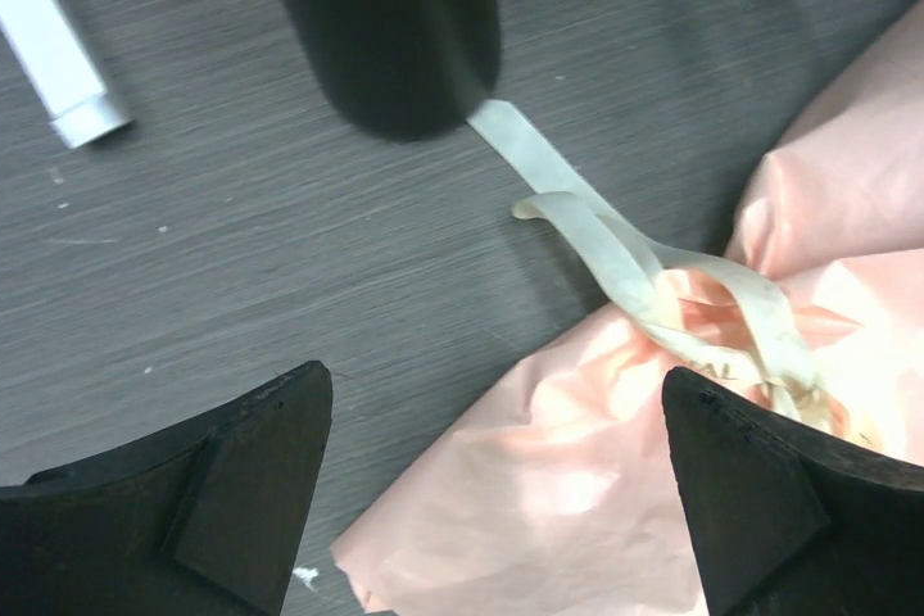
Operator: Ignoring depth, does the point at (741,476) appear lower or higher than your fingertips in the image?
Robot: Lower
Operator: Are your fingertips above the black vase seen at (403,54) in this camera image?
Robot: No
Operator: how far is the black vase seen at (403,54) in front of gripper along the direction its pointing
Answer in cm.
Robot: About 14.5 centimeters
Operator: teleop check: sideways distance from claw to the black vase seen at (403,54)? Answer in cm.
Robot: Left: 3.9 centimeters
